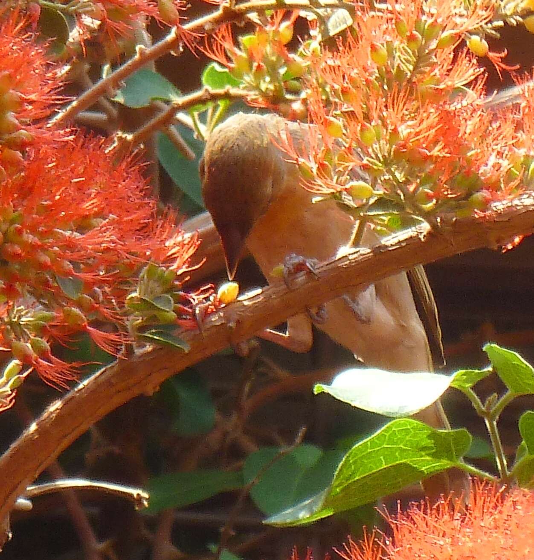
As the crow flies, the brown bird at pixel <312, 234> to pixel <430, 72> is 128mm.
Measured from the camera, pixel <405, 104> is 299mm away.
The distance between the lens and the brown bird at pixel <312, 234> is 425mm.
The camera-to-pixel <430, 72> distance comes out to 304mm.
